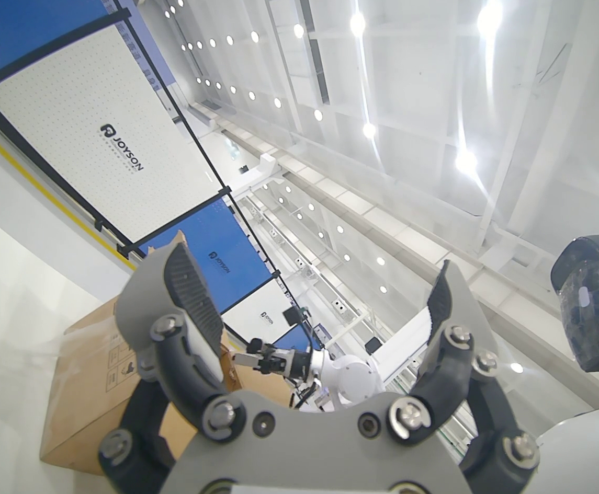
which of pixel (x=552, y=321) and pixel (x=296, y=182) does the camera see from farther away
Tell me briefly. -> pixel (x=296, y=182)
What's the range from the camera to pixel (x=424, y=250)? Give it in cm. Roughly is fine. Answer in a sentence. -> That's 537 centimeters.
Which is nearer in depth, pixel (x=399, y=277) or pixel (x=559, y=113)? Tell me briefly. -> Should be pixel (x=559, y=113).
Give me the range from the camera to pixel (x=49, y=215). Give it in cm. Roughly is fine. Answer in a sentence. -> The camera is 175 centimeters from pixel (x=49, y=215).
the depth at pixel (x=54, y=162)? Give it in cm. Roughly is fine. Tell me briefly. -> 188 centimeters from the camera.
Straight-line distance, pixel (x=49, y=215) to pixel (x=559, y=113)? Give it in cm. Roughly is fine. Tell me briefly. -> About 507 centimeters apart.
